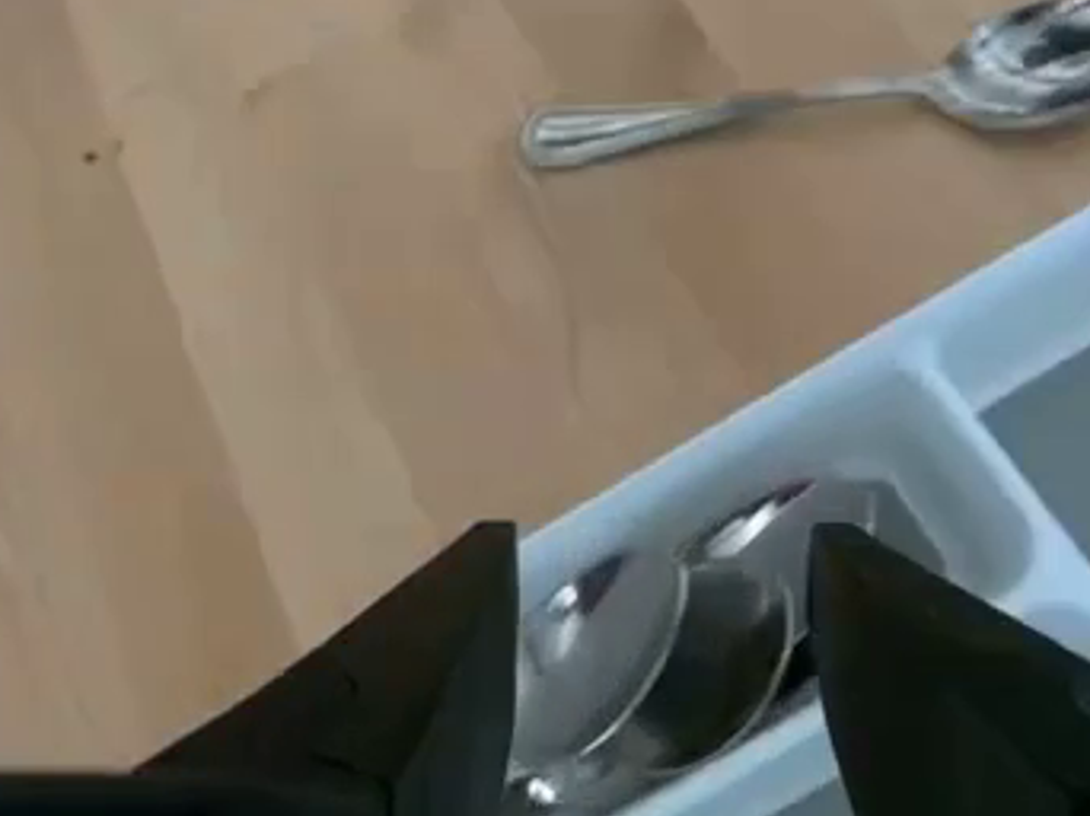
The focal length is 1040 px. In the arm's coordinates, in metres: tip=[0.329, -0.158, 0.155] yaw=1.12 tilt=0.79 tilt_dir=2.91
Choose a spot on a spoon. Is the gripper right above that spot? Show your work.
Spoon: pixel (1069, 46)
Where the gripper would land: (741, 694)
Gap right in the picture ≈ 0.100 m
Gap up in the picture ≈ 0.175 m
Picture right, in the arm's axes = (cos(yaw), sin(yaw)) = (cos(1.12), sin(1.12)) = (0.436, 0.900)
Picture up, in the arm's axes = (-sin(yaw), cos(yaw)) = (-0.900, 0.436)
Move = gap right · picture right + gap up · picture up = 0.100 · (0.436, 0.900) + 0.175 · (-0.900, 0.436) = (-0.114, 0.166) m
New position = tip + move = (0.329, -0.158) + (-0.114, 0.166) = (0.215, 0.008) m
Distance to move = √((-0.114)² + 0.166²) = 0.201 m
Lined up (within 0.02 m)? 0.201 ≥ 0.02, so no
